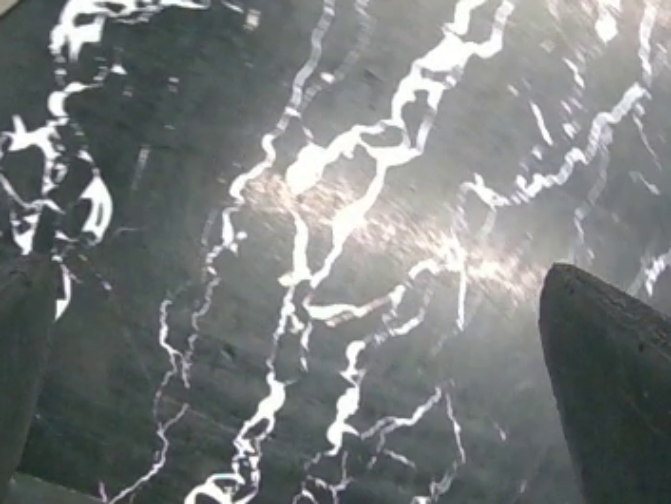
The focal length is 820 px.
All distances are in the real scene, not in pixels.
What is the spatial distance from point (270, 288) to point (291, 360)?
0.117ft

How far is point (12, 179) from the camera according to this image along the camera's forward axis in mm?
332

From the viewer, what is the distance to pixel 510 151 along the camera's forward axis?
339mm

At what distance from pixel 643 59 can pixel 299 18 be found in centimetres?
13.9

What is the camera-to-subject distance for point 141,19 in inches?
12.28

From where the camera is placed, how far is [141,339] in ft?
1.183

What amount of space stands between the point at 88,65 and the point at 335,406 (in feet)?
0.600

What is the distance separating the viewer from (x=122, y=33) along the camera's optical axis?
12.33 inches

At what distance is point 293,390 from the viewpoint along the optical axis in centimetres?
37.4

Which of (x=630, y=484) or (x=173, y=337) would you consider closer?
(x=630, y=484)

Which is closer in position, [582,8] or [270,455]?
[582,8]

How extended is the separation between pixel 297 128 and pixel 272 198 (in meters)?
0.032

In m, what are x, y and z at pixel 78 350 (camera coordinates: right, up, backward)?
(-0.113, -0.043, -0.361)

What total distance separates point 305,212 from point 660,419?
0.814 ft

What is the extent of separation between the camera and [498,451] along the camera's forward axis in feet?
1.281

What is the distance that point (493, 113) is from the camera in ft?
1.092

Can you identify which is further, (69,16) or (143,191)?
(143,191)

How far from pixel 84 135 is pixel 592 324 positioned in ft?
0.824

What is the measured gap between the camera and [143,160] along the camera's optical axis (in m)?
0.332

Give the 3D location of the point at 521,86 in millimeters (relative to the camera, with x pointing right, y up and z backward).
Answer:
(75, 67, -330)

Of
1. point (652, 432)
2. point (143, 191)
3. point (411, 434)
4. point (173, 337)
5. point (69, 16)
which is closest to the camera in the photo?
point (652, 432)

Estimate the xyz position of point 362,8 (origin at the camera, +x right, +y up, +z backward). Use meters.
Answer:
(0.010, 0.095, -0.315)

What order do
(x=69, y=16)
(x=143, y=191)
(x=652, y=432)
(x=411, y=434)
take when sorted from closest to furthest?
(x=652, y=432) → (x=69, y=16) → (x=143, y=191) → (x=411, y=434)
